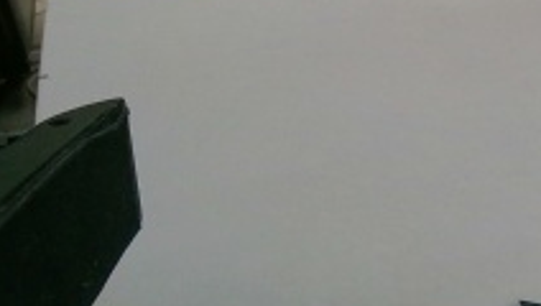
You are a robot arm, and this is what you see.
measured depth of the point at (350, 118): 26.7 centimeters
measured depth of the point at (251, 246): 20.8 centimeters
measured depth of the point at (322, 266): 19.9 centimeters
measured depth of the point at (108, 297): 19.4 centimeters
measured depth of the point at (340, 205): 22.1 centimeters
